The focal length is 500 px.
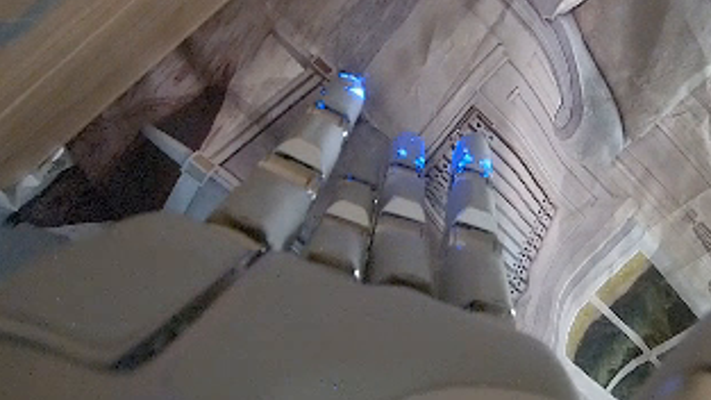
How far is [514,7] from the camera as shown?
0.483 m

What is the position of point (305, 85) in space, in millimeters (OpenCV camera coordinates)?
(-48, -113, 550)

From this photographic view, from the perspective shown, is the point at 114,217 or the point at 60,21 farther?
the point at 114,217

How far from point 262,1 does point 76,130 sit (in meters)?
0.229

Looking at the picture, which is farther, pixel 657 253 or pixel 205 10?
pixel 657 253

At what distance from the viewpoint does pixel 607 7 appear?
1.725ft

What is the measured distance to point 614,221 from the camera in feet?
1.928

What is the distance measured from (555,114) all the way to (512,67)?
0.289 feet

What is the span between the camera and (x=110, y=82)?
0.527 meters

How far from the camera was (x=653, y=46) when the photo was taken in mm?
517

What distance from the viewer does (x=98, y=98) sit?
1.800ft

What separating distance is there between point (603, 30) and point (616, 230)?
9.07 inches

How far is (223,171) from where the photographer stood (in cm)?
59.4

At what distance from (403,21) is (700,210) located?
1.346ft

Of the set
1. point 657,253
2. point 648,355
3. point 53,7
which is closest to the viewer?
point 53,7

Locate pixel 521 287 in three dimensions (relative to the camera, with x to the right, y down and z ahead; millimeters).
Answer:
(194, 94, 567)

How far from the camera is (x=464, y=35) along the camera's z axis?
494 mm

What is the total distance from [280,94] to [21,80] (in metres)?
0.225

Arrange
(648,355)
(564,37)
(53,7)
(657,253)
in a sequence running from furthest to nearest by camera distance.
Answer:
1. (648,355)
2. (657,253)
3. (564,37)
4. (53,7)

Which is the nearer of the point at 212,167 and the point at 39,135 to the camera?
the point at 39,135

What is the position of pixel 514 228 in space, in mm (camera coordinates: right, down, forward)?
(180, 30, 544)

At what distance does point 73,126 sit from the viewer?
1.874ft

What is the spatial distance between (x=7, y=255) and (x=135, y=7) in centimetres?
28.2
